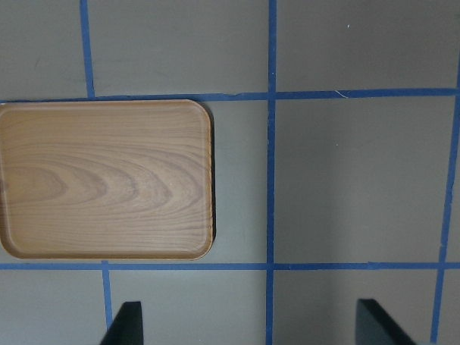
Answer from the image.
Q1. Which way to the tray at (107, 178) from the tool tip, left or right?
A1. left

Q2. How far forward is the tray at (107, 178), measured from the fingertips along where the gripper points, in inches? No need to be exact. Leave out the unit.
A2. 13

